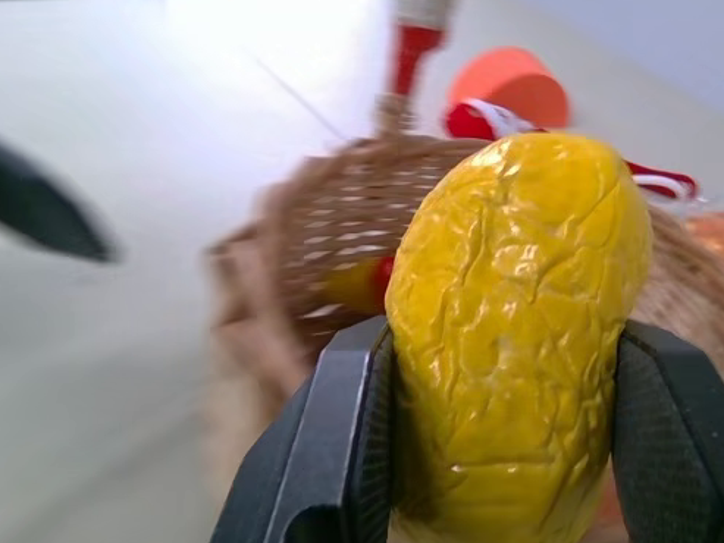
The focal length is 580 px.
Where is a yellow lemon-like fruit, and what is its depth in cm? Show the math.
Pixel: (525, 253)
Opposite edges: (393, 333), (613, 379)
Span in the image = sqrt((613 - 393)^2 + (379 - 333)^2) = 225 px
Actual span ≈ 3.3 cm
Depth = focal length * actual span / span in the image = 580 * 3.3 / 225 = 8.5 cm
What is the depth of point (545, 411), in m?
0.079
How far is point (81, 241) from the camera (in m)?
0.199
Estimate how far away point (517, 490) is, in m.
0.079
